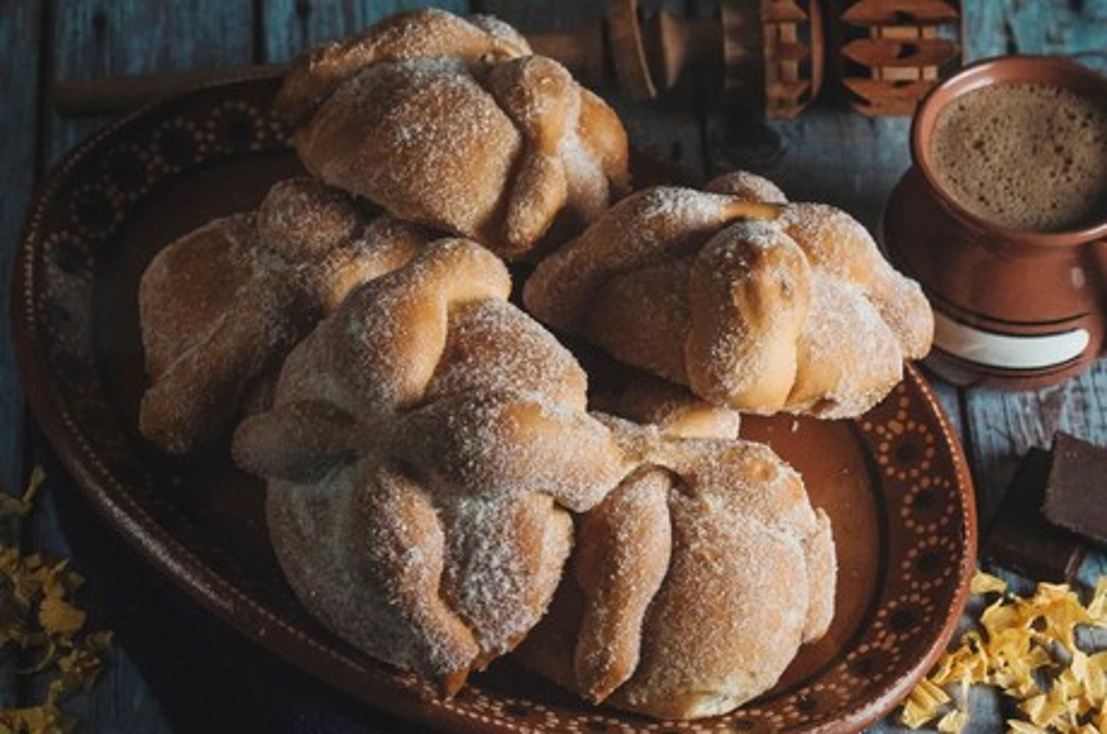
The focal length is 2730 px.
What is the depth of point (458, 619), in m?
0.69
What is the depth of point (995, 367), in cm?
86.3
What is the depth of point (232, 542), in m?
0.75
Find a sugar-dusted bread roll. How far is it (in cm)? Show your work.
Location: (427, 463)
Endpoints: (422, 675), (441, 241)
Size in pixels = √((441 − 422)² + (675 − 241)²) = 434 px
Physical size ≈ 11.0 cm
Depth = focal length × physical size / size in pixels = 2730 × 11.0 / 434 = 69.2 cm
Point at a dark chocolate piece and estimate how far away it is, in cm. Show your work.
Location: (1031, 528)
Endpoints: (1019, 465), (1043, 578)
Size in pixels = √((1043 − 1019)² + (578 − 465)²) = 116 px
Physical size ≈ 3.5 cm
Depth = focal length × physical size / size in pixels = 2730 × 3.5 / 116 = 82.4 cm
